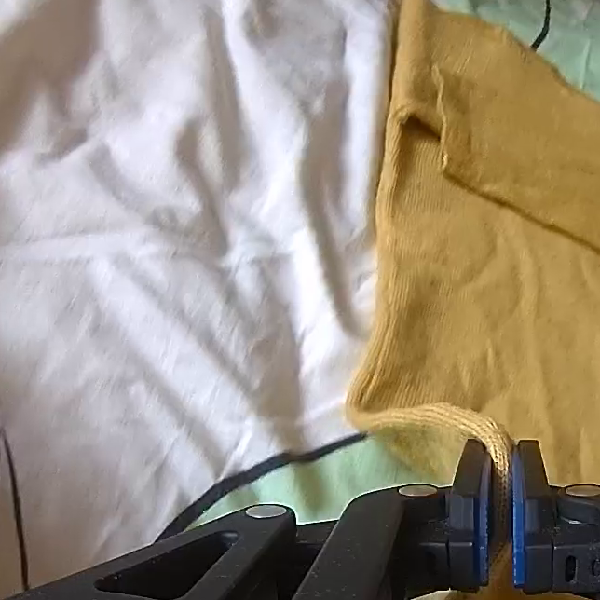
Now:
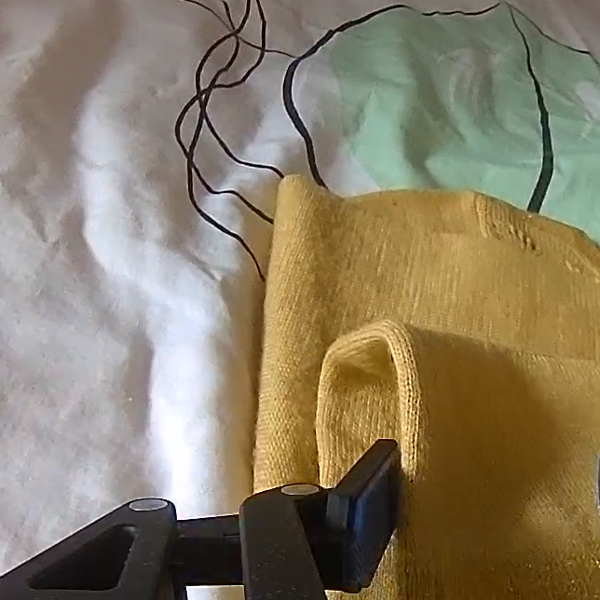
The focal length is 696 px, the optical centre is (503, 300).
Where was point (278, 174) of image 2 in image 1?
out of view
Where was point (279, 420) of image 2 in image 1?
[407, 70]
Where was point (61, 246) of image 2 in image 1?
out of view
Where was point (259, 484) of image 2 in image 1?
[397, 87]
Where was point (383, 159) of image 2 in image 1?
out of view
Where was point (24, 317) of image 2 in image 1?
out of view
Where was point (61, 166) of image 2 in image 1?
out of view
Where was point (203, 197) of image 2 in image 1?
out of view
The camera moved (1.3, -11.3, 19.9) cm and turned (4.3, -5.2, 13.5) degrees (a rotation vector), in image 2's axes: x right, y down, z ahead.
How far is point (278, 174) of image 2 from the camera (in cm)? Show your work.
Match in image 1: out of view, so can't triangulate
Depth by eye ≈ 24.3 cm
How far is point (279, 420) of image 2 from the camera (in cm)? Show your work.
Match in image 1: (407, 70)
Lens distortion: too large to triangulate
Depth by eye ≈ 16.3 cm
